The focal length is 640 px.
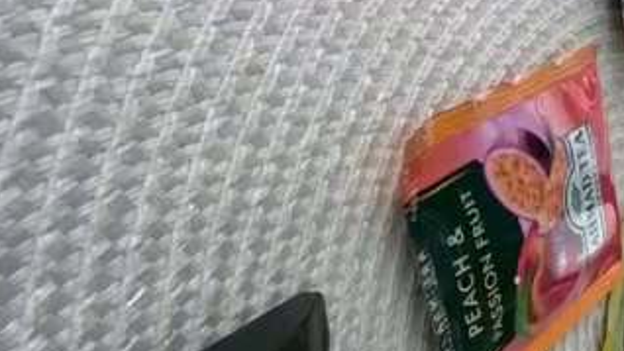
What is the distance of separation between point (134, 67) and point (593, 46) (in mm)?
109

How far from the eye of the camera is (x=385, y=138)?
0.11m

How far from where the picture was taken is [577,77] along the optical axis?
141 mm

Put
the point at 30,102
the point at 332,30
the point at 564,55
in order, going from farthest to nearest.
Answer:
1. the point at 564,55
2. the point at 332,30
3. the point at 30,102

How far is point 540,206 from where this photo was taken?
0.432ft

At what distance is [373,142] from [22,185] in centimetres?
5.2

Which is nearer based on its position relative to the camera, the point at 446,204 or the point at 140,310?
the point at 140,310

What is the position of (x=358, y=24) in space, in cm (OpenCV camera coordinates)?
(0.8, -2.4, 10.4)

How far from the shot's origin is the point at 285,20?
0.316ft

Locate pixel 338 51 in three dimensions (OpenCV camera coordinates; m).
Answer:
(0.005, -0.019, 0.102)

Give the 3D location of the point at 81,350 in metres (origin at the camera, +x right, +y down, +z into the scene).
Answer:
(-0.028, 0.022, 0.083)

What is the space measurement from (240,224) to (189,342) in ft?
0.06

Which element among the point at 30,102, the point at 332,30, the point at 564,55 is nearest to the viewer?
the point at 30,102

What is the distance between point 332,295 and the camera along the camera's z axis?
0.10m

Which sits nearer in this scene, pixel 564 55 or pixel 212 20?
pixel 212 20

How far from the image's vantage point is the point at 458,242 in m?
0.12

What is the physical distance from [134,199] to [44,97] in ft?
0.05

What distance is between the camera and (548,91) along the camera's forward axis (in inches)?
5.26

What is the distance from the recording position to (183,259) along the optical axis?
0.09 meters

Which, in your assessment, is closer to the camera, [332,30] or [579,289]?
[332,30]

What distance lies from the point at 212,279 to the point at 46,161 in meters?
0.03

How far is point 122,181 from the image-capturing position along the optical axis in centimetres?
8.5
